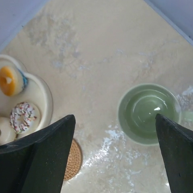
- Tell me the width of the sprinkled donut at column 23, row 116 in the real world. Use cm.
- ~6.5 cm
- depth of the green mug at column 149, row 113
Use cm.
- ~29.8 cm
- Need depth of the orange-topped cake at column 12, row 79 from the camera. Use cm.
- ~33.5 cm
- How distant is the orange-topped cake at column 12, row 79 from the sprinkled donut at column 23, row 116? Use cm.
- ~8.2 cm
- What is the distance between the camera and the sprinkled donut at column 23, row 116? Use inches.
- ~13.2 in
